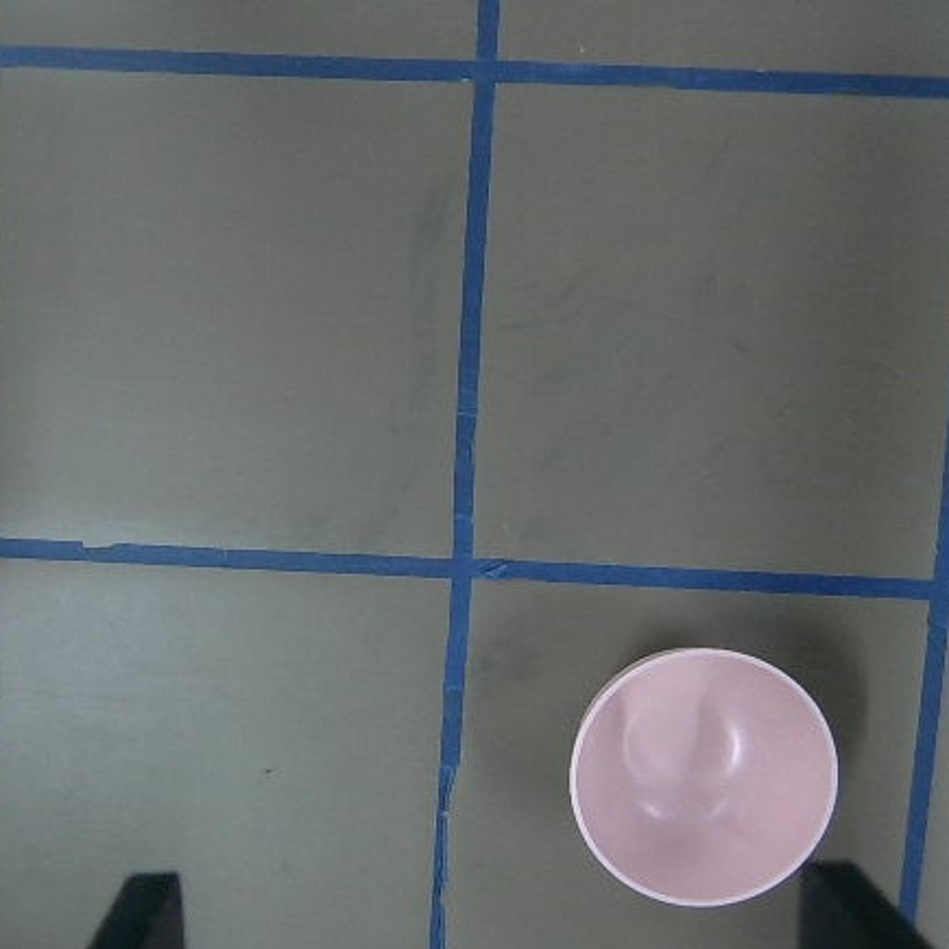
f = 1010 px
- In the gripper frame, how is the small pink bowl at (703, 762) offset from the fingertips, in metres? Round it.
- You'd move 0.13 m right, 0.10 m down and 0.34 m forward.
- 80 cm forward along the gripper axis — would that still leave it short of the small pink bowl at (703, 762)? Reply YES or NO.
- NO
